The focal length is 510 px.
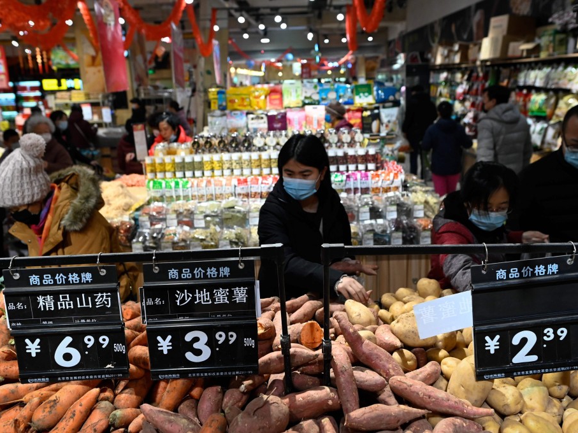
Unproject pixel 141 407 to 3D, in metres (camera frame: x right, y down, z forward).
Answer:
(-0.43, 0.55, 1.47)

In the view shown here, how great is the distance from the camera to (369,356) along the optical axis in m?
1.50

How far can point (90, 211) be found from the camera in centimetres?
291

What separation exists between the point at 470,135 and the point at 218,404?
8.86 meters

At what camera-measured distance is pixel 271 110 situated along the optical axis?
28.3ft

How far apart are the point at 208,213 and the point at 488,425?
2.85 metres

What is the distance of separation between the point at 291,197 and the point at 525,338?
129 centimetres

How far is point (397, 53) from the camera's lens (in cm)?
1930

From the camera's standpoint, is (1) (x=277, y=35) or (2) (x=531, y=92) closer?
(2) (x=531, y=92)

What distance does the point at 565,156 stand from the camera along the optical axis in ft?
8.35

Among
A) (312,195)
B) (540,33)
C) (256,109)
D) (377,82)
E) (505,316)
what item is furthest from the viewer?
(377,82)

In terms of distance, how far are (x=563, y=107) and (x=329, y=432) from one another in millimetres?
6200

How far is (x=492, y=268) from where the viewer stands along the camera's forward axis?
1.30 m

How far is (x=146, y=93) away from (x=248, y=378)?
13.2 metres

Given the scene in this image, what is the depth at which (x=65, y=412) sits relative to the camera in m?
1.51

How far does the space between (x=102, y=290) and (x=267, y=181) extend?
294 cm

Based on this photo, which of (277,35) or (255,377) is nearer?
(255,377)

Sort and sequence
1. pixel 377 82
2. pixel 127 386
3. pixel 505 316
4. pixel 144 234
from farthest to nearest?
pixel 377 82 > pixel 144 234 > pixel 127 386 > pixel 505 316

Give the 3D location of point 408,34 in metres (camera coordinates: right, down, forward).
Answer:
(4.01, -6.08, 16.82)

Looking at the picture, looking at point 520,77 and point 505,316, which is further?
point 520,77

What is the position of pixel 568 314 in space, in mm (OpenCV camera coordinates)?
(750, 264, 1339)

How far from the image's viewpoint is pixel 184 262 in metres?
1.36

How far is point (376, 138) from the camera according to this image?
730cm
